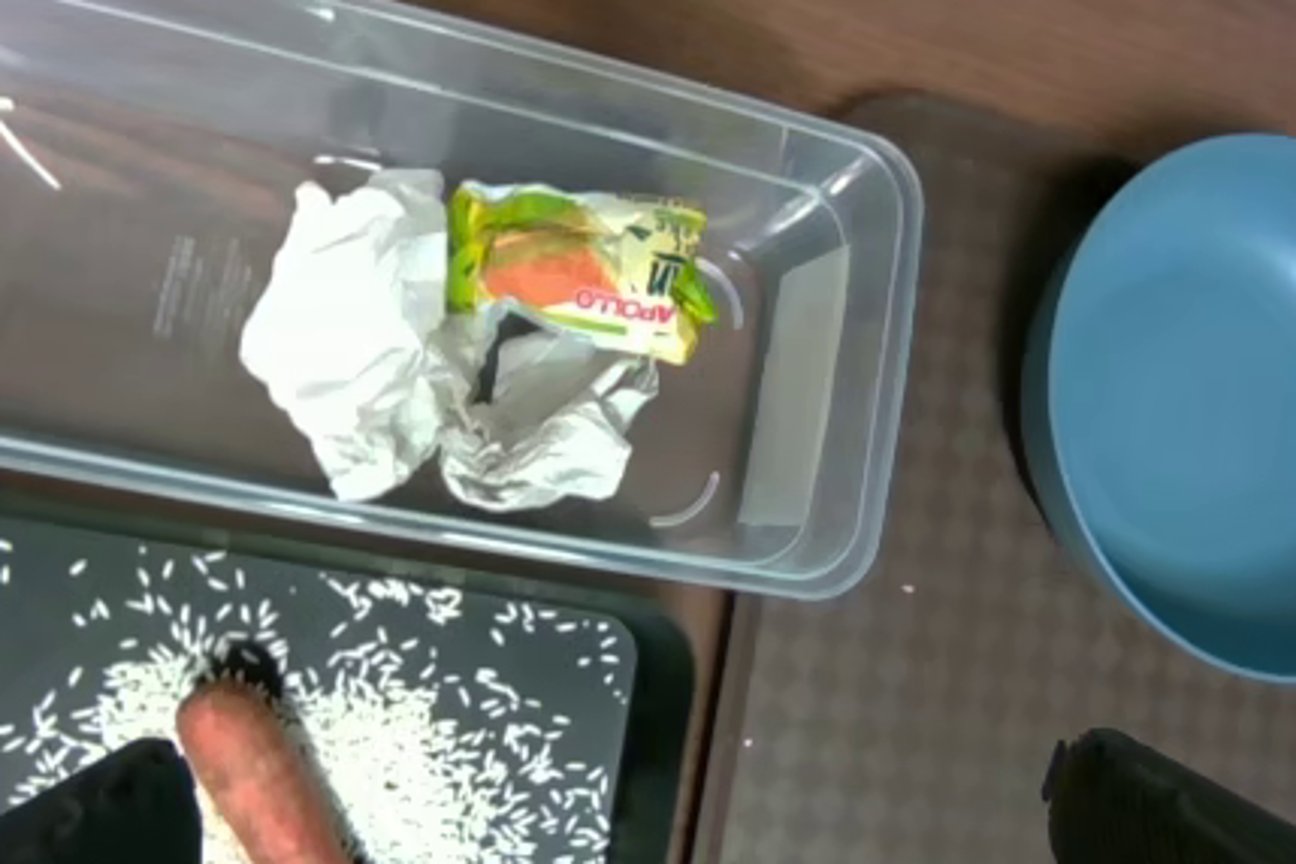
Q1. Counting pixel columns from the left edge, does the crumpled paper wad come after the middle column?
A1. no

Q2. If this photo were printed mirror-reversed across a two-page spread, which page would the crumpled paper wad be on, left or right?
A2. right

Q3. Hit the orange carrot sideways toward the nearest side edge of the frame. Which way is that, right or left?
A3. left

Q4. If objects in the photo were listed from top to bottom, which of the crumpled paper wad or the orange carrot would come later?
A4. the orange carrot

